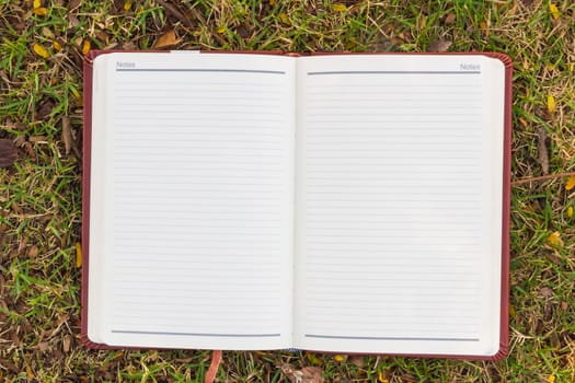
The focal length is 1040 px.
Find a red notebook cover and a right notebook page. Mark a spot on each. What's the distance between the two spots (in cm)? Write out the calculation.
Red notebook cover: pixel (507, 182), depth ≈ 73.7 cm
Right notebook page: pixel (400, 204), depth ≈ 73.2 cm
Difference across the image ≈ 7.8 cm
Depth difference = 73.7 - 73.2 = 0.5 cm
Total distance = sqrt(difference across the image^2 + depth difference^2) = sqrt(7.8^2 + 0.5^2) = 7.8 cm
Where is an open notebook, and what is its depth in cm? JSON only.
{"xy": [296, 200], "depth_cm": 73.1}
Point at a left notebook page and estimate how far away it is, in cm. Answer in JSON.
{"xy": [191, 201], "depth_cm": 73.4}
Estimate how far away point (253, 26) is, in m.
0.774
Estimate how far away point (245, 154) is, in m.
0.725
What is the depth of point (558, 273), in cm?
76.7
